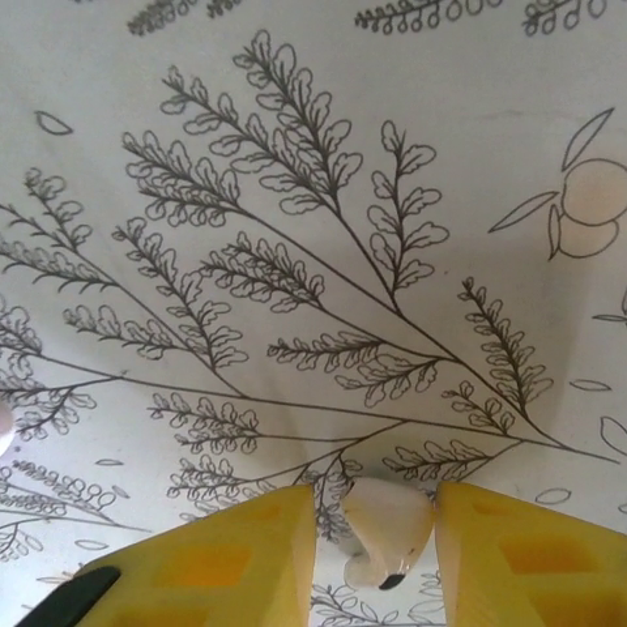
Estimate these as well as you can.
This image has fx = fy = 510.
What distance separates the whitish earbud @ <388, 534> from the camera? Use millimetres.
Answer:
88 millimetres
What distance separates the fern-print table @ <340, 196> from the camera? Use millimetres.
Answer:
66 millimetres
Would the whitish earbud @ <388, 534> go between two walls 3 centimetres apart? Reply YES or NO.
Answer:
YES
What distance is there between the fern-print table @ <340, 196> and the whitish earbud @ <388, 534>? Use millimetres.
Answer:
58 millimetres
